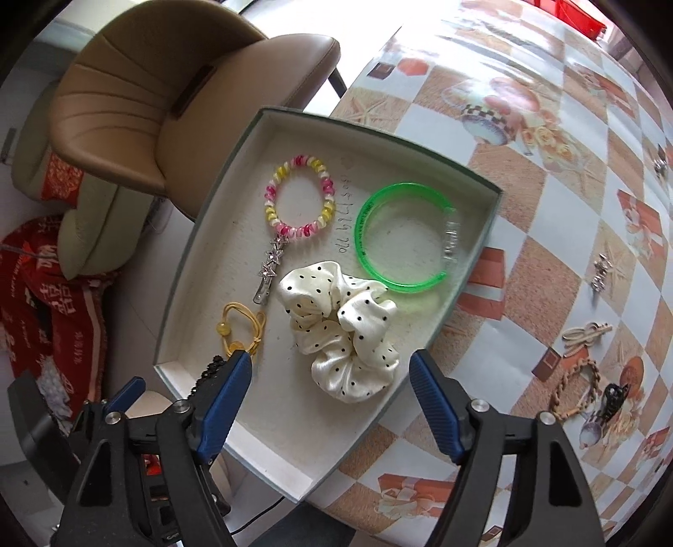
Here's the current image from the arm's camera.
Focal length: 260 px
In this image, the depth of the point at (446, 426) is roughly 7.1 centimetres.
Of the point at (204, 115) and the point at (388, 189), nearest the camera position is the point at (388, 189).
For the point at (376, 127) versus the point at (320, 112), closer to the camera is the point at (376, 127).
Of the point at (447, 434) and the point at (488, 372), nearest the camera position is the point at (447, 434).
